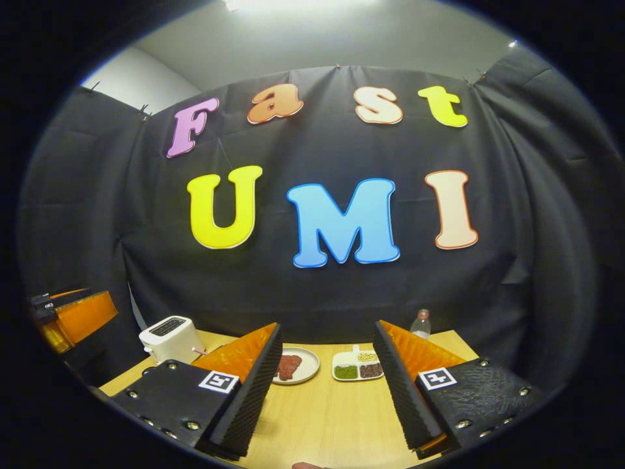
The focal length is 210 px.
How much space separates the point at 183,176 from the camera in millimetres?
726

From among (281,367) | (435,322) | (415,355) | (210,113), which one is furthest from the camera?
(210,113)

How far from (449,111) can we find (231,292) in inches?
48.36

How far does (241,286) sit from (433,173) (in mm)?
829

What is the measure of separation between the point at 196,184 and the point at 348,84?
0.78 meters

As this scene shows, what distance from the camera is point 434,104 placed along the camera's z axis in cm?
60.9

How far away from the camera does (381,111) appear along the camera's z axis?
2.120 ft

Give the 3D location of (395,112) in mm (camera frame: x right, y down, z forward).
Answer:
(313, -544, 638)

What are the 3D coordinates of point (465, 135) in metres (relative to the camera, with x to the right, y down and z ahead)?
(0.606, -0.465, 0.585)

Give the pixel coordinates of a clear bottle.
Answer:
(421,324)

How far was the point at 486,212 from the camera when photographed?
0.58 m

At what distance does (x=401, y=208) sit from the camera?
63.8cm

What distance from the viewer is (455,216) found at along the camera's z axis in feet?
1.98

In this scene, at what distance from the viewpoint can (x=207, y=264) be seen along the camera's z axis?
727 millimetres

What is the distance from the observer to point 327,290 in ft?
2.23

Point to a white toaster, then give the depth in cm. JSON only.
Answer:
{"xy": [170, 339], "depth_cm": 45.1}

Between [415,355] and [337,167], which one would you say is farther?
[337,167]

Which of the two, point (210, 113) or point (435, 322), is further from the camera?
point (210, 113)

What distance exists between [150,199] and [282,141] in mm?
643
